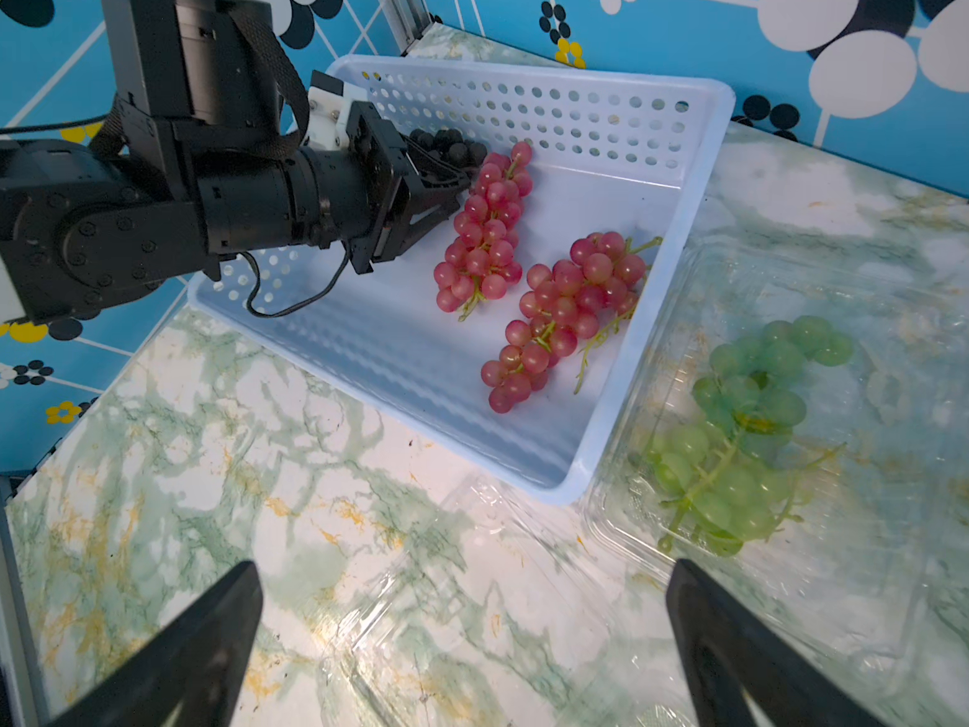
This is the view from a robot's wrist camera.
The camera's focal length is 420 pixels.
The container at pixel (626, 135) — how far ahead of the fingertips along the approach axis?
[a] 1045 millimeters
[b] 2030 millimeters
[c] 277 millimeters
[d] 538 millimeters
[c] 277 millimeters
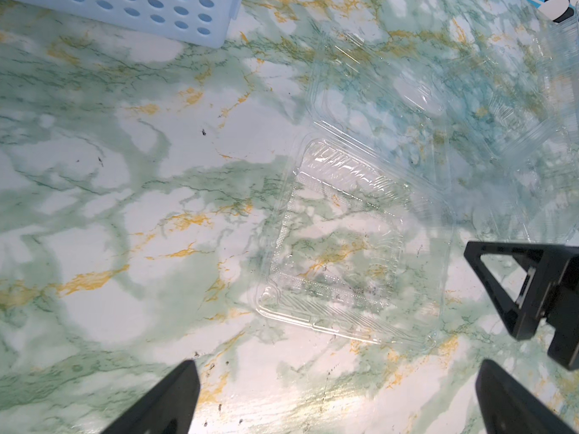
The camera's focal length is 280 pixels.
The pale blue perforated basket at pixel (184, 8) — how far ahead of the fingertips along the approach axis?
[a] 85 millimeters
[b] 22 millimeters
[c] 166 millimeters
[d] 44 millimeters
[c] 166 millimeters
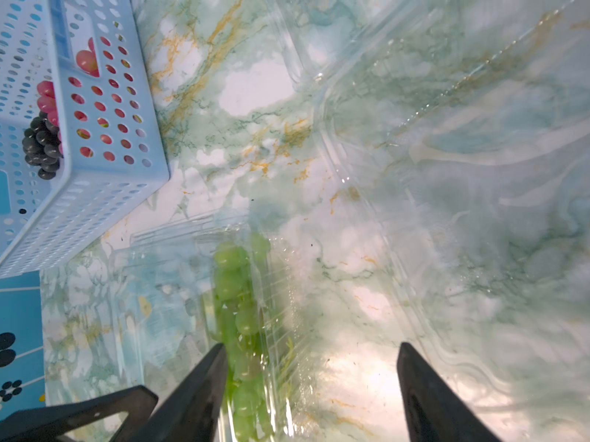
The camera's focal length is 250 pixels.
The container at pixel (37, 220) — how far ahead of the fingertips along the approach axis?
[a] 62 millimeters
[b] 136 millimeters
[b] 136 millimeters
